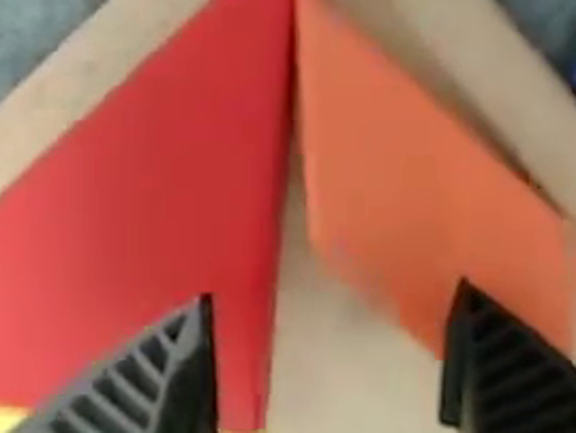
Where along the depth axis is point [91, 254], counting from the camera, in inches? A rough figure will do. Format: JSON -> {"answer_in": 5}
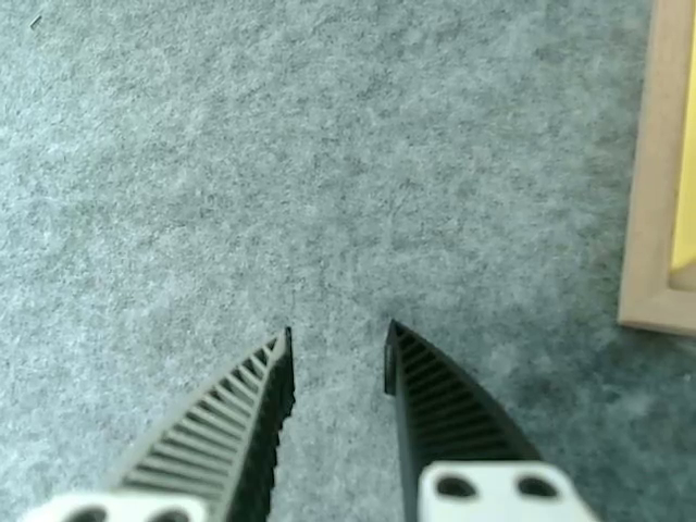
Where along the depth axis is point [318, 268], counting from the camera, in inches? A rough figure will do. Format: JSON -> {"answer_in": 7}
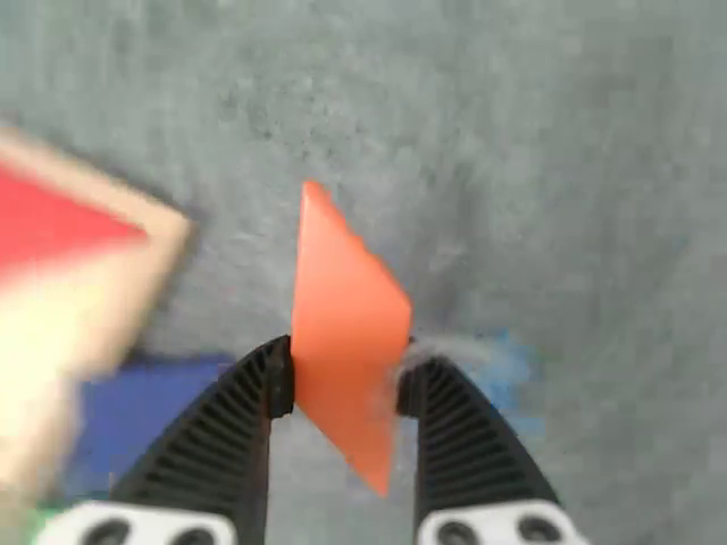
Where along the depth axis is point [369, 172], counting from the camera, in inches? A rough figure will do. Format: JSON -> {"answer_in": 7}
